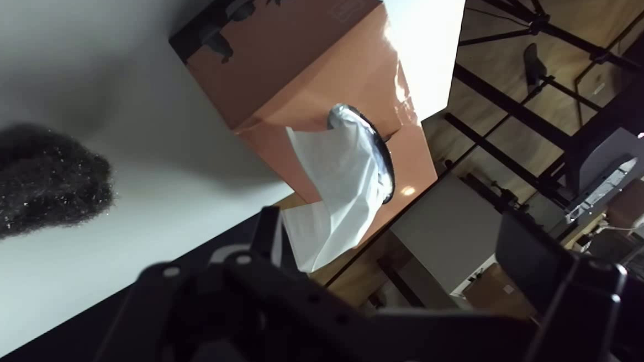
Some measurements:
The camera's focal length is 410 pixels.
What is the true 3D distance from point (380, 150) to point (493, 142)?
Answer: 2.48 m.
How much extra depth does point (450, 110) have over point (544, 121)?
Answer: 0.90 m.
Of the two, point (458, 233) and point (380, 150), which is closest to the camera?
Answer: Point (380, 150).
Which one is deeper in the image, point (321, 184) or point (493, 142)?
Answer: Point (493, 142).
